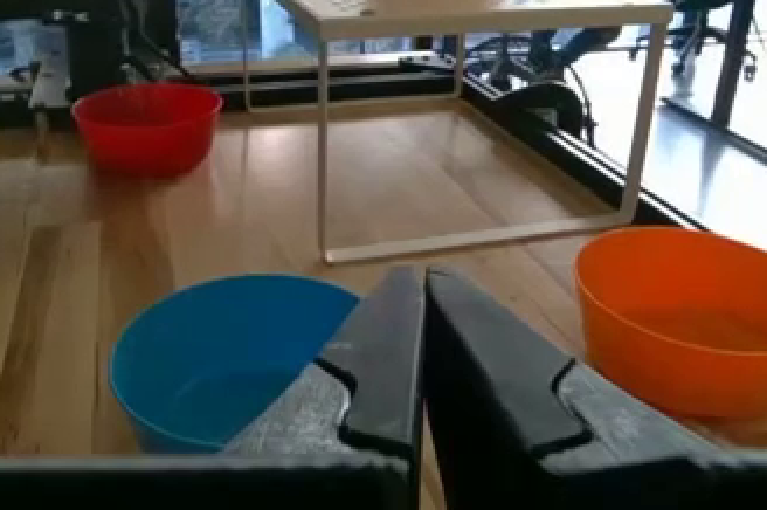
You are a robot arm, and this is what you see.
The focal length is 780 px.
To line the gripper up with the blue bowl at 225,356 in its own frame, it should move 7 centimetres left and 16 centimetres down.
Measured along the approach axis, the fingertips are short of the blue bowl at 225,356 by 22 centimetres.
